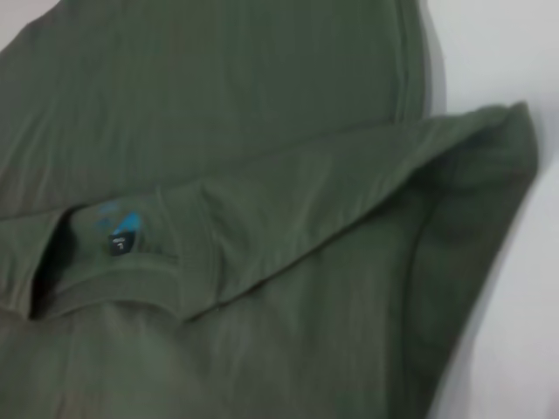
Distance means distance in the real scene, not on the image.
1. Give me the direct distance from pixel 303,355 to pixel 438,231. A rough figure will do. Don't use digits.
eighty millimetres
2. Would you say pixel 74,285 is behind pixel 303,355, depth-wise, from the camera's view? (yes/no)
yes
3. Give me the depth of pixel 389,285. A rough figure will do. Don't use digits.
two hundred twenty millimetres
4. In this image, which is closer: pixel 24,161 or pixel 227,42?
pixel 227,42
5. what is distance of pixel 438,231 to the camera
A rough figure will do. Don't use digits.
two hundred twenty-six millimetres
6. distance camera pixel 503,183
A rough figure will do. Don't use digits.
two hundred seventeen millimetres
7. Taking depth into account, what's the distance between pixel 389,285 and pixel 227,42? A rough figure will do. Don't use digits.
two hundred thirteen millimetres
